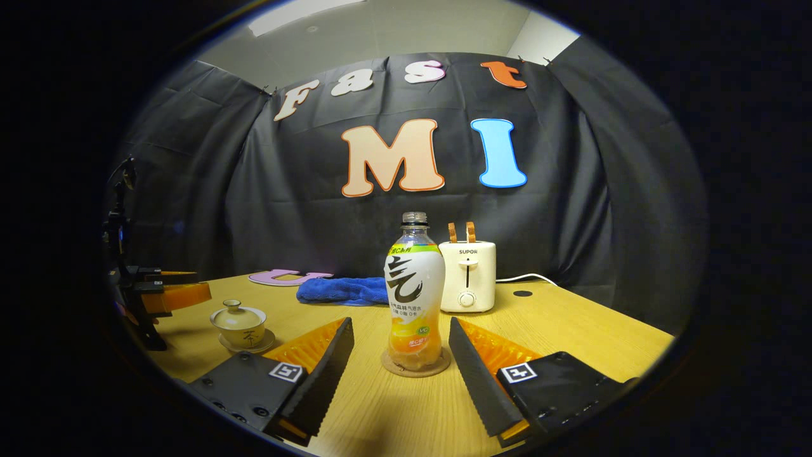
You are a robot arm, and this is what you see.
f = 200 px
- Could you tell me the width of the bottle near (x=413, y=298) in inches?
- 2.3 inches
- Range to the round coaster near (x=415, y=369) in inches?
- 7.8 inches
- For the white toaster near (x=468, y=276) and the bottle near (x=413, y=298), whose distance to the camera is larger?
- the white toaster
